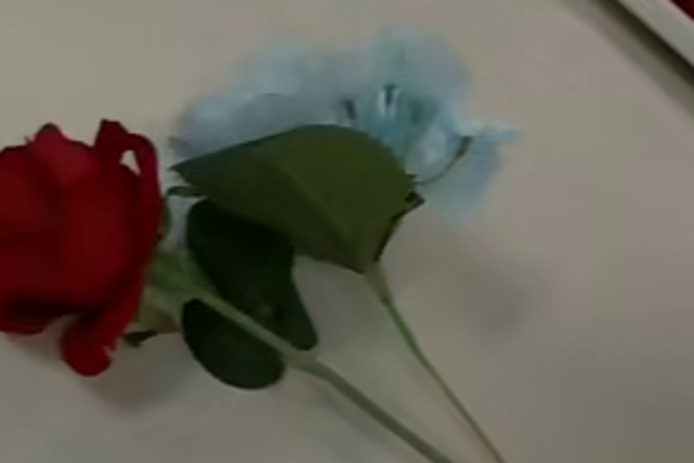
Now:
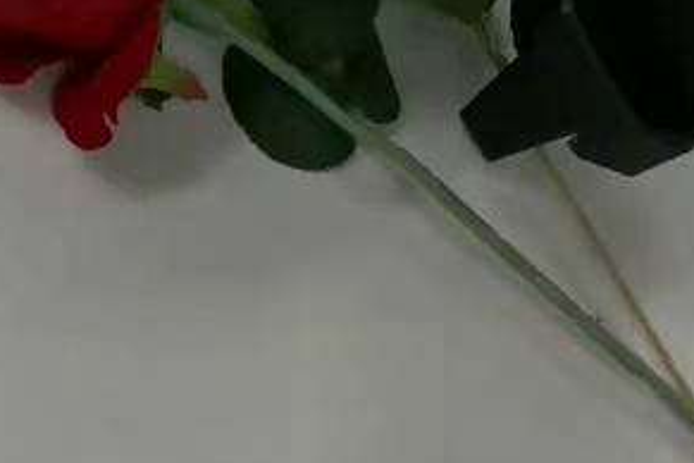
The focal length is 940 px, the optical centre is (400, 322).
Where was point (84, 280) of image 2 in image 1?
out of view
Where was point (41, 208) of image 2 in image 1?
[52, 422]
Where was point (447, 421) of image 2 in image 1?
out of view
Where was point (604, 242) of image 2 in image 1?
[482, 427]
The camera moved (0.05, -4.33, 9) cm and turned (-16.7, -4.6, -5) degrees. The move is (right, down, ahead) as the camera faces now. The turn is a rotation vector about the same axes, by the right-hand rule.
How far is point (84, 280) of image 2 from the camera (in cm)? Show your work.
Match in image 1: out of view, so can't triangulate
Depth ≈ 25.6 cm
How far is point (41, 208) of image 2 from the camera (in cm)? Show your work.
Match in image 1: (52, 422)
Lens distortion: small
Without the rotation = (52, 422) rotated by (16.7, 4.6, 5) degrees = (136, 119)
Disparity in x = 136 - 41 = 95 px
Pixels from centre = 136 - 400 = -264 px
Depth = (focal length · move right - pixels from centre · move ahead) / disparity = (940 · 0.05 - (-264) · 9) / 95 = (47 - (-2376)) / 95 = 2423 / 95 = 25.5 cm
